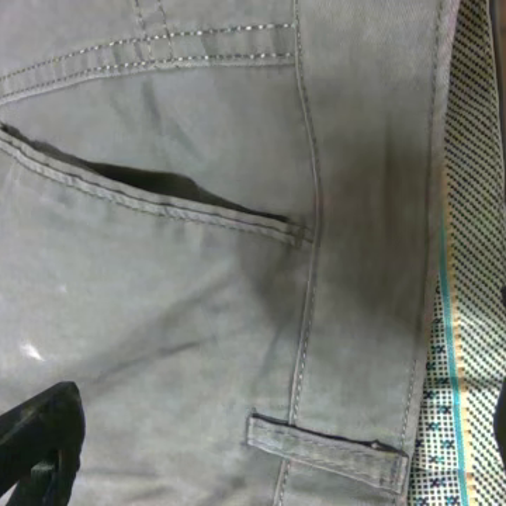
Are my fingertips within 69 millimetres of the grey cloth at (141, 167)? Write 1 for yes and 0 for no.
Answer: 0
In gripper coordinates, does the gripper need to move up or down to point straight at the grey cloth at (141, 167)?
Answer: up
